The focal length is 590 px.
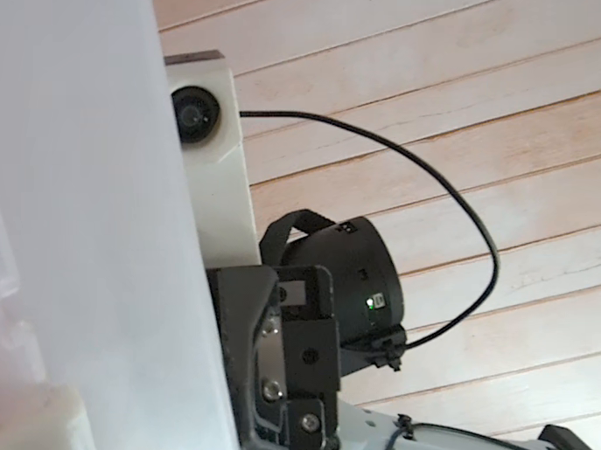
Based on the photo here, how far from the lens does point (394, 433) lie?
1.203 feet

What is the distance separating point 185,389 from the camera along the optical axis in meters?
0.119

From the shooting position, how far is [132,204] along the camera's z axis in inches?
4.21

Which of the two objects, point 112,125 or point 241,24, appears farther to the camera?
point 241,24

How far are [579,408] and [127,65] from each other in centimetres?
86.2

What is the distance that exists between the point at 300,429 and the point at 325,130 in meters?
0.547

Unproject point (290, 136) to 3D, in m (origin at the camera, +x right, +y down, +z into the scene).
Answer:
(-0.020, -0.095, 0.740)

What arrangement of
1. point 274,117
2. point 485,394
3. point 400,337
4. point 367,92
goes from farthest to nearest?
point 485,394 > point 367,92 > point 274,117 > point 400,337

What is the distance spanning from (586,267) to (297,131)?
14.54 inches

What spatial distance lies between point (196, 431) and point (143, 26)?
2.98 inches

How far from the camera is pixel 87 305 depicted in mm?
102

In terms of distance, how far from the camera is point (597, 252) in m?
0.842

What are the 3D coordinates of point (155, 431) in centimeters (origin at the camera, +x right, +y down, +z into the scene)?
(-2.8, 3.9, 11.4)

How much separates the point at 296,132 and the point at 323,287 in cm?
50.5

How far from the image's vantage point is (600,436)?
865 millimetres

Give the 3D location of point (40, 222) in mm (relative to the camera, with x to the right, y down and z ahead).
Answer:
(-44, -1, 94)

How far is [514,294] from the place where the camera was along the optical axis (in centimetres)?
82.4

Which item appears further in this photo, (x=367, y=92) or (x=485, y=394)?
(x=485, y=394)

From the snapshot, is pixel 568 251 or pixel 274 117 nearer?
pixel 274 117

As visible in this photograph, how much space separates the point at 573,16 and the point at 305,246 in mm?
593

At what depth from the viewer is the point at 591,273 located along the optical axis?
0.843m

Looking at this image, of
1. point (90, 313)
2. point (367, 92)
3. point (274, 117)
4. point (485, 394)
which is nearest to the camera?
point (90, 313)

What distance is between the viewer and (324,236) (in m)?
0.331
